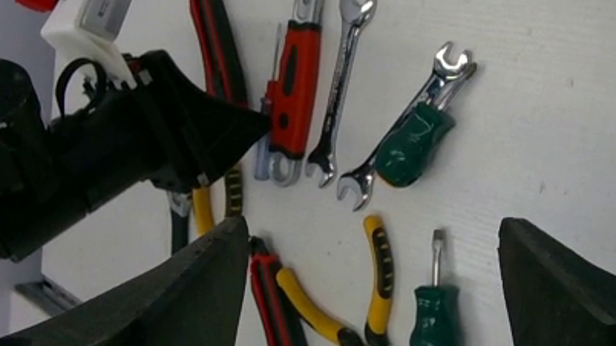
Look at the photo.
(1) Scanning the photo from top to bottom, do you reach the green-handled screwdriver at (437, 340) after the silver spanner at (356, 14)?
Solution: Yes
(2) Hit the green-handled screwdriver at (437, 340) sideways toward the nearest side edge of the frame. Which way is that, right or left?
Solution: Right
